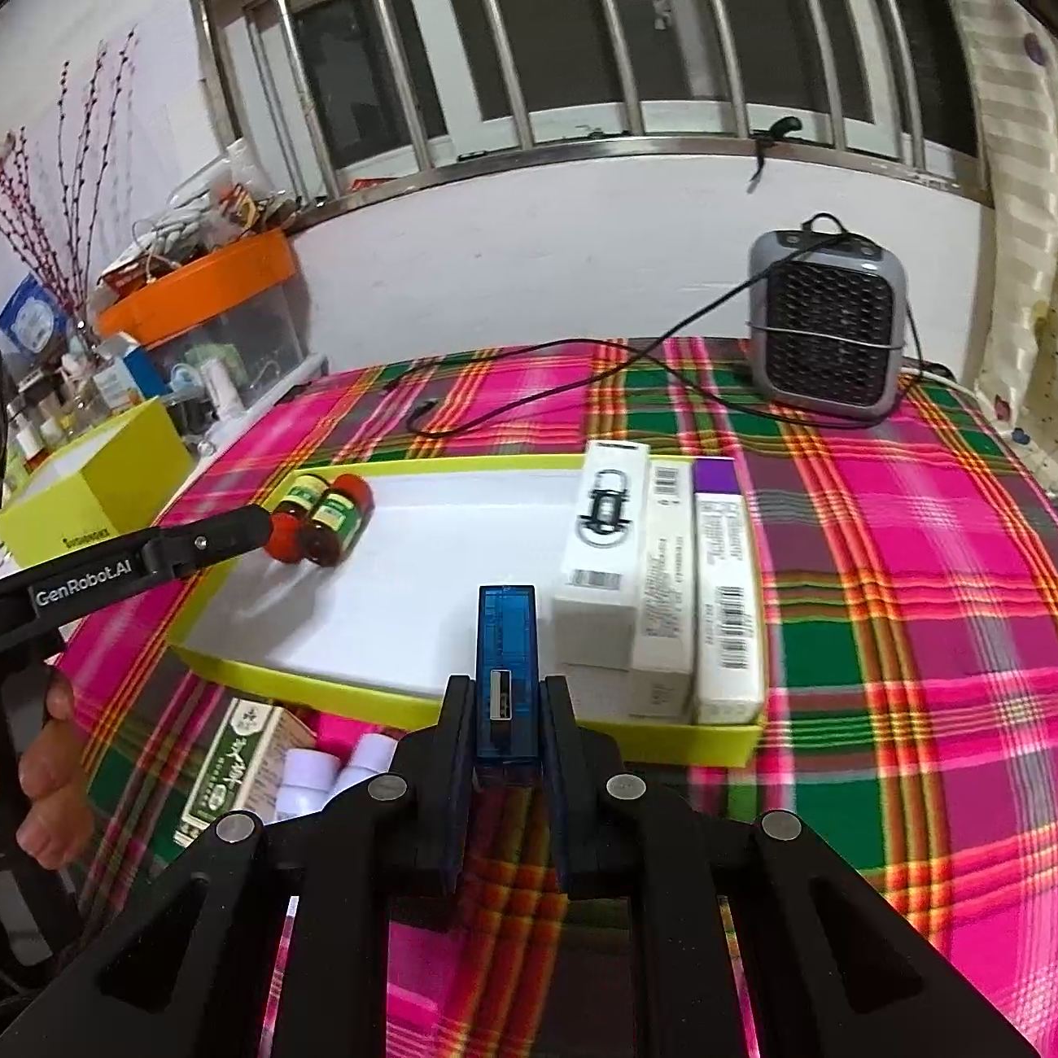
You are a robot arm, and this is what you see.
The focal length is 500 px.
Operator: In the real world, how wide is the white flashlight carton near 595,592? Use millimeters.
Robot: 29 millimeters.
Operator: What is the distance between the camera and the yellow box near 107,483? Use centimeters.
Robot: 34.9 centimeters.
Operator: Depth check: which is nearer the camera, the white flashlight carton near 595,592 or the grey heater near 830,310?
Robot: The white flashlight carton.
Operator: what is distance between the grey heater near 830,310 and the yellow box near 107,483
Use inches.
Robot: 23.7 inches.
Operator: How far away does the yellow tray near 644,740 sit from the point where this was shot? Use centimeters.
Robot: 15.6 centimeters.
